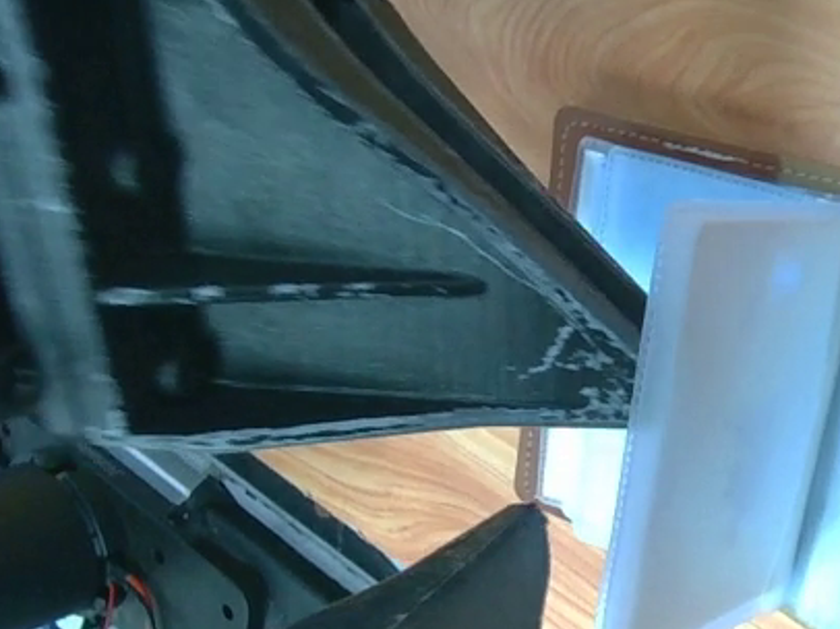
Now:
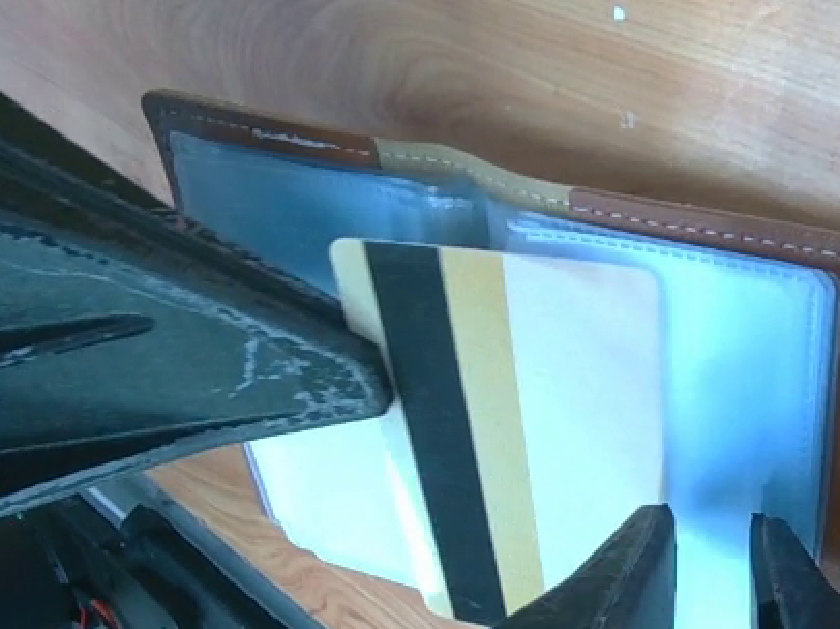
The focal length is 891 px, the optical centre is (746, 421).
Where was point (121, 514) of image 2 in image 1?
[182, 487]
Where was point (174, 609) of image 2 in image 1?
[245, 585]
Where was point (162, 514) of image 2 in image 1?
[229, 490]
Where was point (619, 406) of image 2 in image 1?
out of view
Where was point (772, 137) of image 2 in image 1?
out of view
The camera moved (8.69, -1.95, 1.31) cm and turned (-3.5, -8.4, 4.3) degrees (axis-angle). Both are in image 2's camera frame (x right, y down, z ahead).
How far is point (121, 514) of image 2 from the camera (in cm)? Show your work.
Match in image 1: (182, 487)
Lens distortion: too large to triangulate
Estimated depth ≈ 35.0 cm
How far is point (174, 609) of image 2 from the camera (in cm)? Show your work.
Match in image 1: (245, 585)
Lens distortion: small
With the camera's turn undone = (245, 585) rotated by (3.5, 8.4, -4.3) degrees = (419, 550)
Disparity in x = 419 - 174 = 245 px
Pixels from centre = 419 - 746 = -327 px
Depth = (focal length * move right - pixels from centre * move ahead) / disparity = (891 * 8.69 - (-327) * 1.31) / 245 = (7742.79 - (-428.37)) / 245 = 8171.16 / 245 = 33.4 cm
